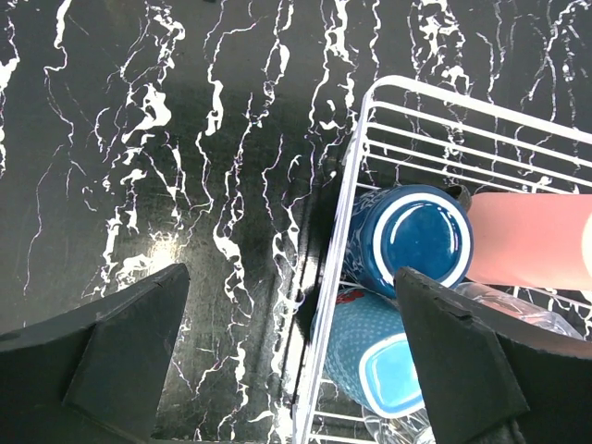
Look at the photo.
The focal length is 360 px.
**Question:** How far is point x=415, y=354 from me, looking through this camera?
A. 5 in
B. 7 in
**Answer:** A. 5 in

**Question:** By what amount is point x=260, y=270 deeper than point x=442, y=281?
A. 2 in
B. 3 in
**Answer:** B. 3 in

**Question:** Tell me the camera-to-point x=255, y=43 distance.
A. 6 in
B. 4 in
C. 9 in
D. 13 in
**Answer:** D. 13 in

